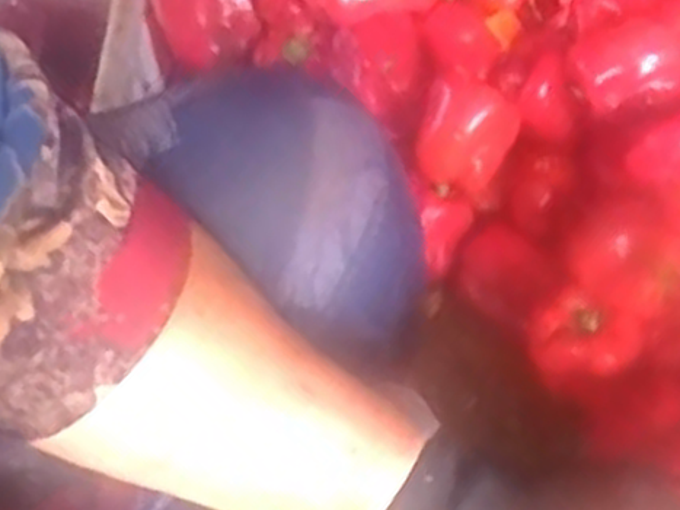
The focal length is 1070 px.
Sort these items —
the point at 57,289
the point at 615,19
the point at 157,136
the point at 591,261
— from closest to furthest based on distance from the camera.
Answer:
the point at 57,289 < the point at 157,136 < the point at 591,261 < the point at 615,19

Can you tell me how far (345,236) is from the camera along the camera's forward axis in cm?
41.8

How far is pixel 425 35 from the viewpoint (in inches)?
37.92

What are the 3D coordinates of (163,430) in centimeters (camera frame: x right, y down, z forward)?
(-5.7, 5.8, 36.0)

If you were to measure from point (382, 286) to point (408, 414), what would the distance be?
0.085 metres

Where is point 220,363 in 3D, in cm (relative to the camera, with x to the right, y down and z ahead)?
(-3.9, 3.6, 36.0)

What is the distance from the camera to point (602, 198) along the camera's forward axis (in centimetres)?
82.4

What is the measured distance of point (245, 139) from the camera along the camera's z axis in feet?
1.358

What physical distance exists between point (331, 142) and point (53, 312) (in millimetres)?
127

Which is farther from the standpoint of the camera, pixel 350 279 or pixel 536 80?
pixel 536 80

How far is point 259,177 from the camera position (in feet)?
1.346

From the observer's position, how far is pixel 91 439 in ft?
1.190

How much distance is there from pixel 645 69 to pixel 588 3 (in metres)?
0.102

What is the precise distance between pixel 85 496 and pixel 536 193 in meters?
0.565

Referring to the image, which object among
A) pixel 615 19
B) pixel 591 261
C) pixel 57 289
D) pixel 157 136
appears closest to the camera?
pixel 57 289

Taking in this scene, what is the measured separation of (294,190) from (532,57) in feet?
1.839

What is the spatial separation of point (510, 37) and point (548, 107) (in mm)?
88

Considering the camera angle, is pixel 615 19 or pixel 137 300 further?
pixel 615 19

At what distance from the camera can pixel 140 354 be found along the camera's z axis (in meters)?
0.352

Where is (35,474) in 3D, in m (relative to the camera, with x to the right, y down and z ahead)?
(-0.110, 0.080, 0.403)

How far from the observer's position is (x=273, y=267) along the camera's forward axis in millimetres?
401

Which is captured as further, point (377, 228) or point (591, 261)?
point (591, 261)

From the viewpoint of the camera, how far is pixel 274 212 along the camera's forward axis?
407 millimetres
